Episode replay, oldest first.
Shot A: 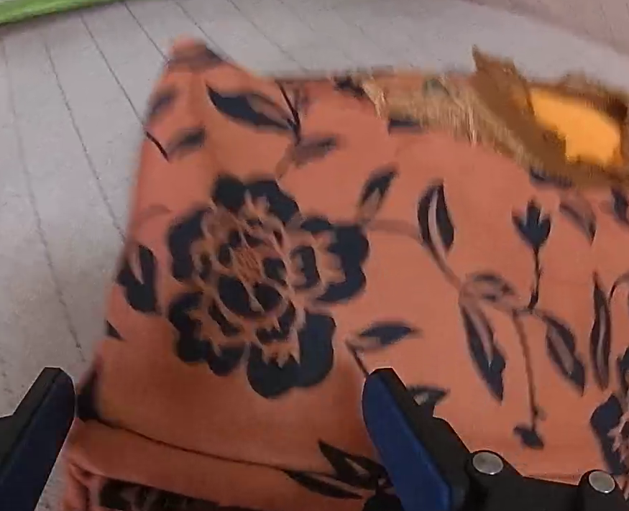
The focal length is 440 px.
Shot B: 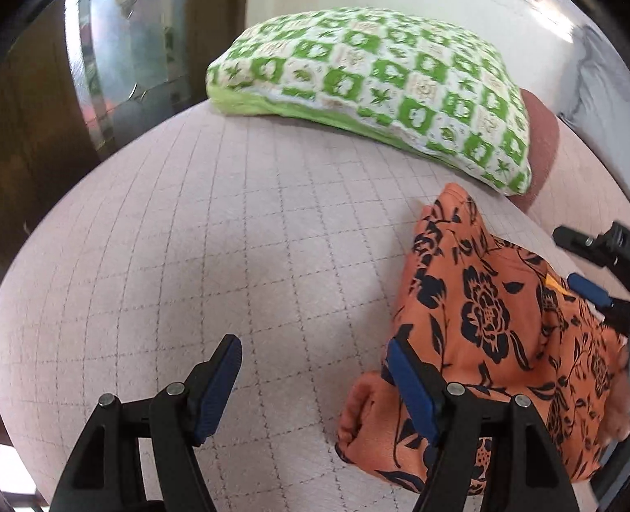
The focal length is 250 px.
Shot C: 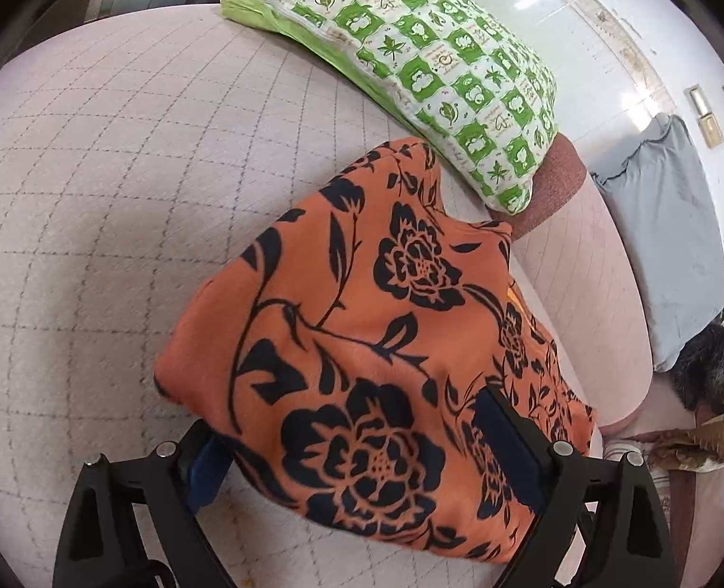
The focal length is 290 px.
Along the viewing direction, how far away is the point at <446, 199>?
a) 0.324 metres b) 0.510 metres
a) 0.324 metres
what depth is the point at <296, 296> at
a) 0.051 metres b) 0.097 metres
b) 0.097 metres
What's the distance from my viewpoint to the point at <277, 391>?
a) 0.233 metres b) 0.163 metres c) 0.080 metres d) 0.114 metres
c) 0.080 metres
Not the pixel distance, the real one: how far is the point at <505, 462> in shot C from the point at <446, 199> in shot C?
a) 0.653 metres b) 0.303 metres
b) 0.303 metres
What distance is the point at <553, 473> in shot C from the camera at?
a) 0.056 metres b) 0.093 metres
a) 0.056 metres
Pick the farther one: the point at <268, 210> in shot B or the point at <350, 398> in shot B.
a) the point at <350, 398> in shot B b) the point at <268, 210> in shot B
b) the point at <268, 210> in shot B
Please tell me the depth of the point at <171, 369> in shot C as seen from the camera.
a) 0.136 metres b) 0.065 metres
b) 0.065 metres
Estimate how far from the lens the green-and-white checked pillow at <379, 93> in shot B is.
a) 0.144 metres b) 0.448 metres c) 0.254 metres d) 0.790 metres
c) 0.254 metres
